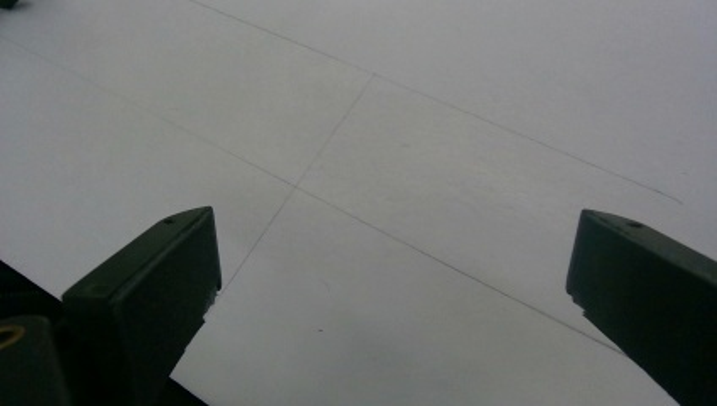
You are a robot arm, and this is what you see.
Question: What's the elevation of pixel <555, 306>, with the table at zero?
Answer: Around 0.0 centimetres

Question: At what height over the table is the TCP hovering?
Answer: Around 7.8 centimetres

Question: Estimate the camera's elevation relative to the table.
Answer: Around 18.5 centimetres

